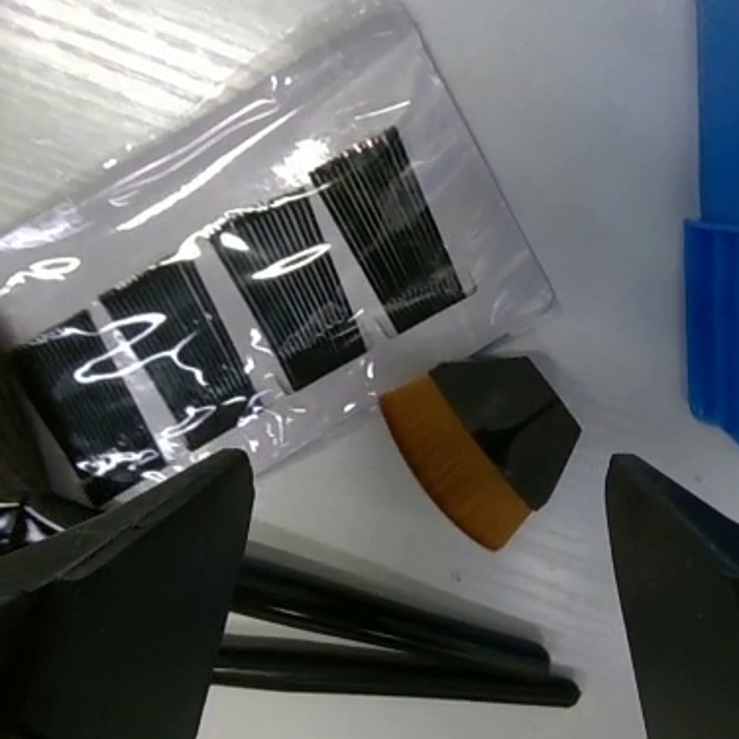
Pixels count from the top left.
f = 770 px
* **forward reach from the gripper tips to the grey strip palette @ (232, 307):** 5.0 centimetres
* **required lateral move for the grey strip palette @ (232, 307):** left
